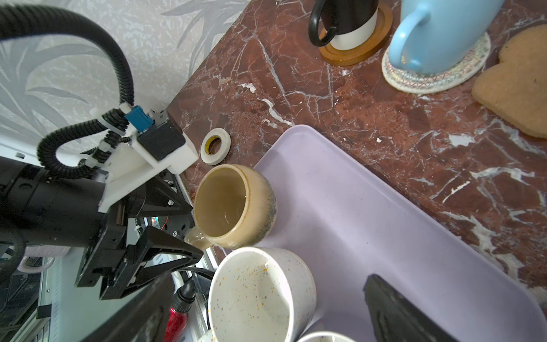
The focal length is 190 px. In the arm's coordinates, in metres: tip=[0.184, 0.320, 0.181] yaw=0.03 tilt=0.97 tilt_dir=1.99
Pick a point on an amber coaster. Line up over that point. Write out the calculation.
Amber coaster: at (339, 57)
Spot straight below the gripper: (332, 267)
Offset right in the picture: about 0.052 m
Offset up in the picture: about 0.286 m
Picture right, in the arm's axes = (cos(yaw), sin(yaw)) = (cos(0.03), sin(0.03)) = (1.000, 0.030)
Picture up, in the arm's axes = (-sin(yaw), cos(yaw)) = (-0.030, 1.000)
Move = offset right * picture right + offset up * picture up = 0.052 * (1.000, 0.030) + 0.286 * (-0.030, 1.000) = (0.043, 0.288) m
Goal = tip + move = (0.184, 0.320) + (0.043, 0.288) = (0.227, 0.608) m
Length of the move = sqrt(0.043^2 + 0.288^2) = 0.291 m
Lined up before the move (within 0.02 m)? 0.291 >= 0.02, so no
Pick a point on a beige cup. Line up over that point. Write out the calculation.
Beige cup: at (221, 194)
Spot straight below the gripper: (332, 267)
Offset right in the picture: about -0.130 m
Offset up in the picture: about 0.089 m
Picture right, in the arm's axes = (cos(yaw), sin(yaw)) = (cos(0.03), sin(0.03)) = (1.000, 0.030)
Picture up, in the arm's axes = (-sin(yaw), cos(yaw)) = (-0.030, 1.000)
Move = offset right * picture right + offset up * picture up = -0.130 * (1.000, 0.030) + 0.089 * (-0.030, 1.000) = (-0.133, 0.085) m
Goal = tip + move = (0.184, 0.320) + (-0.133, 0.085) = (0.051, 0.405) m
Length of the move = sqrt((-0.133)^2 + 0.085^2) = 0.158 m
Lined up before the move (within 0.02 m)? 0.158 >= 0.02, so no
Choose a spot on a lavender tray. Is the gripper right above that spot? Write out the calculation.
Lavender tray: at (357, 232)
Spot straight below the gripper: (332, 267)
Offset right in the picture: about 0.035 m
Offset up in the picture: about 0.036 m
Picture right, in the arm's axes = (cos(yaw), sin(yaw)) = (cos(0.03), sin(0.03)) = (1.000, 0.030)
Picture up, in the arm's axes = (-sin(yaw), cos(yaw)) = (-0.030, 1.000)
Move = offset right * picture right + offset up * picture up = 0.035 * (1.000, 0.030) + 0.036 * (-0.030, 1.000) = (0.034, 0.037) m
Goal = tip + move = (0.184, 0.320) + (0.034, 0.037) = (0.218, 0.357) m
Length of the move = sqrt(0.034^2 + 0.037^2) = 0.050 m
Lined up (within 0.02 m)? 0.050 >= 0.02, so no
